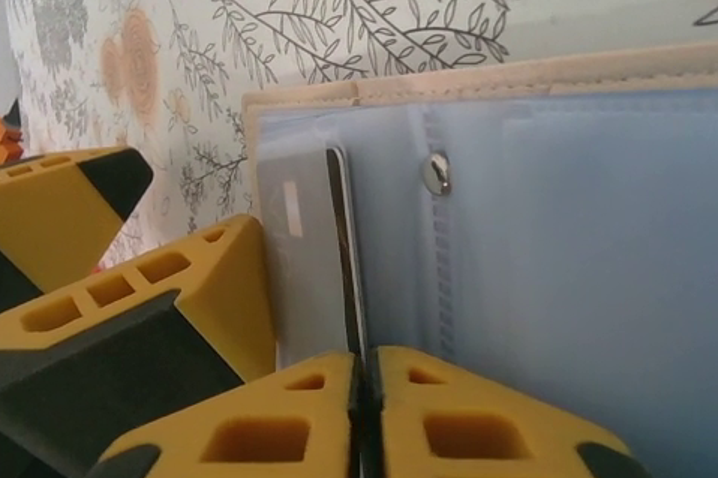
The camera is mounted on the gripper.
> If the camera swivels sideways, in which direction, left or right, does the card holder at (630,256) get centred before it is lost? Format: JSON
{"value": "right"}
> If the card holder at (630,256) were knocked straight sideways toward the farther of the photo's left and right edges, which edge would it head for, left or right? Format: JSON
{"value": "left"}
